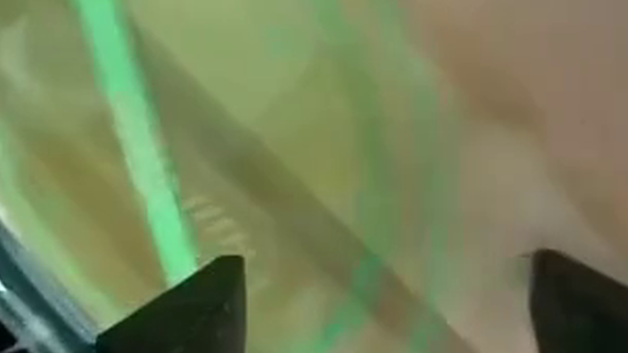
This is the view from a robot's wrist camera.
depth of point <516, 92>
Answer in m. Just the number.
0.101
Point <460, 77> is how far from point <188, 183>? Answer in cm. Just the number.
6.7
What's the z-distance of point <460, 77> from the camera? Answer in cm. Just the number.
10.5
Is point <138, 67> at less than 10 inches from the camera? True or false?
True
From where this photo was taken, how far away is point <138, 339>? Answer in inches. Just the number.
3.0
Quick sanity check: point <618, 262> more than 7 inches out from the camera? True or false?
False
